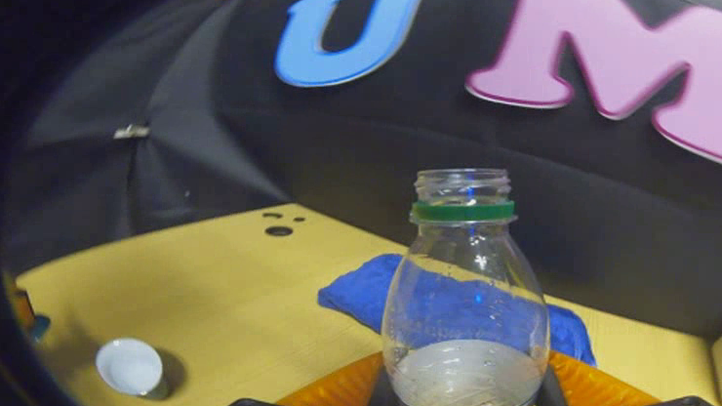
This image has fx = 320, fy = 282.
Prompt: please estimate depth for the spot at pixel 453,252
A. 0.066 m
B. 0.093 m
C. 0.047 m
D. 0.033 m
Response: B.

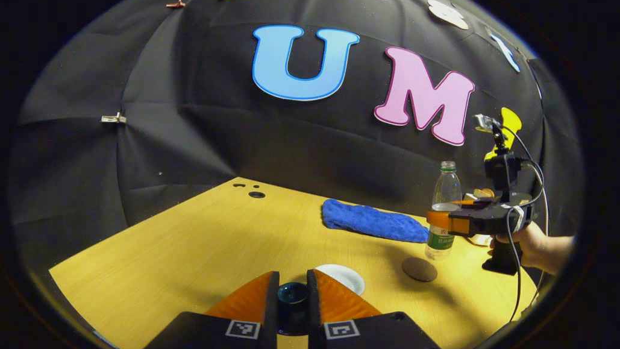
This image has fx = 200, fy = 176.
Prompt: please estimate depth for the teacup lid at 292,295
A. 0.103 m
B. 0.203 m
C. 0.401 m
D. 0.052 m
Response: A.

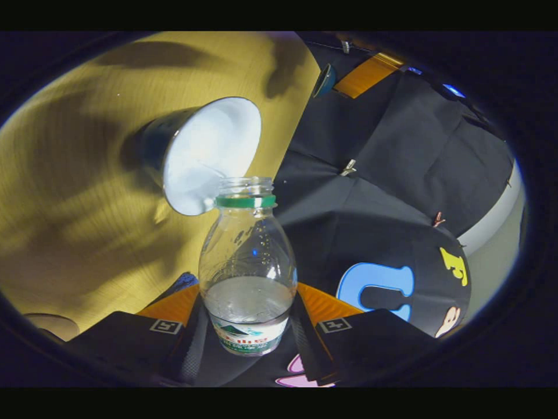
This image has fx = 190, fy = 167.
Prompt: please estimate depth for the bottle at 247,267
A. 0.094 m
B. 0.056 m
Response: A.

